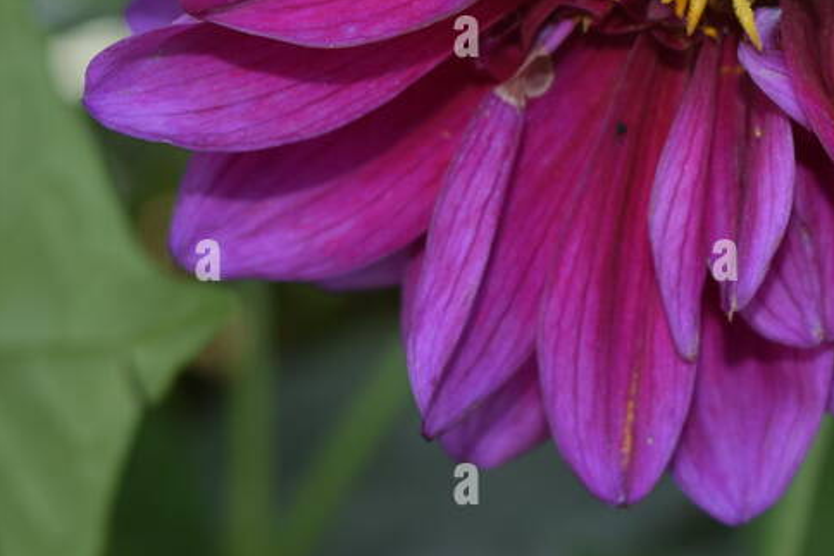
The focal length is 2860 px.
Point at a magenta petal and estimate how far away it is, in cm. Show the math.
Pixel: (616, 300)
Edges: (607, 496), (624, 49)
Apparent size = √((624 - 607)² + (496 - 49)²) = 447 px
True size ≈ 3.3 cm
Distance from the camera = focal length · true size / apparent size = 2860 · 3.3 / 447 = 21.1 cm
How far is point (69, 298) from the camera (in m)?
0.242
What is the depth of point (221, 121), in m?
0.205
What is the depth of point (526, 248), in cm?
21.5
